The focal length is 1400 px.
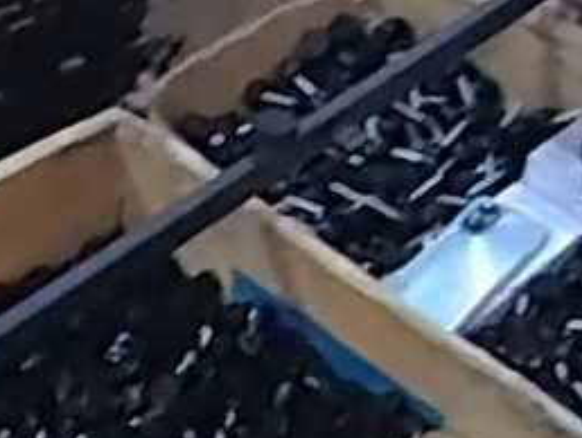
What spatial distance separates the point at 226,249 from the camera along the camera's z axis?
1.126 metres

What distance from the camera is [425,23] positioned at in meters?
1.318

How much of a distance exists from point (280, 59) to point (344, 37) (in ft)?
0.208

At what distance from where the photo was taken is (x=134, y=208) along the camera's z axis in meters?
1.143

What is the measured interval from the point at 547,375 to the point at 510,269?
0.103 m

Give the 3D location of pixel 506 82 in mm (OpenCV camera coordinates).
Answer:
(194, -123, 1261)

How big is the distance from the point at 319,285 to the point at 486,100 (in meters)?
0.348

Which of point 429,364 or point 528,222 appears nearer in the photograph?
point 429,364

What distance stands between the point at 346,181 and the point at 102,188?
227 millimetres

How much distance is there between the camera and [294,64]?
1.337m

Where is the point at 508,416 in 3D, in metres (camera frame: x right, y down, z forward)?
(0.148, 0.134, 0.944)

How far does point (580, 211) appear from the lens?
117.3cm

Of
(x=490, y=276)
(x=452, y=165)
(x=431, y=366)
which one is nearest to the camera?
(x=431, y=366)

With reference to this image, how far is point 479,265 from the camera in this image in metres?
1.153

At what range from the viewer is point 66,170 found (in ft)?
3.617

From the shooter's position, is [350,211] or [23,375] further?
[350,211]

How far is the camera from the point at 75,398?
1.061m

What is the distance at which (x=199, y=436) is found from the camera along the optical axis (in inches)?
40.86

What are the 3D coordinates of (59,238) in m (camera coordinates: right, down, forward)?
(-0.184, 0.015, 1.123)

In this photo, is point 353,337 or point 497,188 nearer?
point 353,337

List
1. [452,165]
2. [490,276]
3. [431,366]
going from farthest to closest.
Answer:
[452,165] → [490,276] → [431,366]

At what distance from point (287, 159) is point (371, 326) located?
138 millimetres

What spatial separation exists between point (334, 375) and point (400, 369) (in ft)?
0.265
